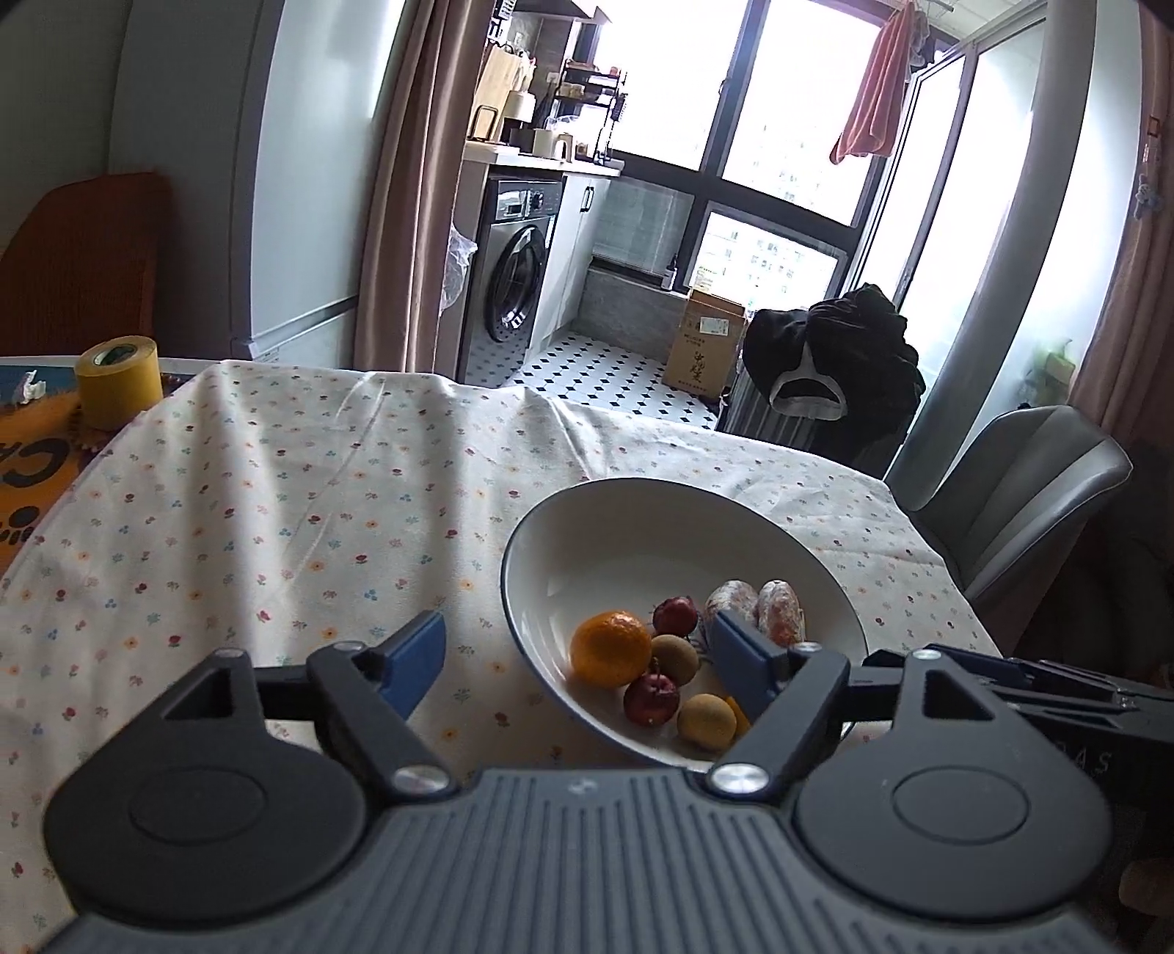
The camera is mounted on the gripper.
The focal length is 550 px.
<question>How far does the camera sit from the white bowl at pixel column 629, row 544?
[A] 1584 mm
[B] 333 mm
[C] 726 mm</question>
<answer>B</answer>
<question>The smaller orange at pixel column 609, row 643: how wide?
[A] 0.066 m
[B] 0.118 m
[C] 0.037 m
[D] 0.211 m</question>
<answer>C</answer>
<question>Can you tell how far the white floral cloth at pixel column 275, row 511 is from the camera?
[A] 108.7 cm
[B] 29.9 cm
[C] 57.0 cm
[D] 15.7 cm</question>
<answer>B</answer>
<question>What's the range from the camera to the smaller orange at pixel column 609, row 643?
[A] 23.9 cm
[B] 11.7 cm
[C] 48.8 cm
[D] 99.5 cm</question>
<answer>A</answer>
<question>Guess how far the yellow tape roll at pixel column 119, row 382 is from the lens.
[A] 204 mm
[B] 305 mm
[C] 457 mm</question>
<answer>B</answer>
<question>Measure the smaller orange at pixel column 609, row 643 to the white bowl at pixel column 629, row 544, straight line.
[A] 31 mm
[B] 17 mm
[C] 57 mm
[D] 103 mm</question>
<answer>D</answer>
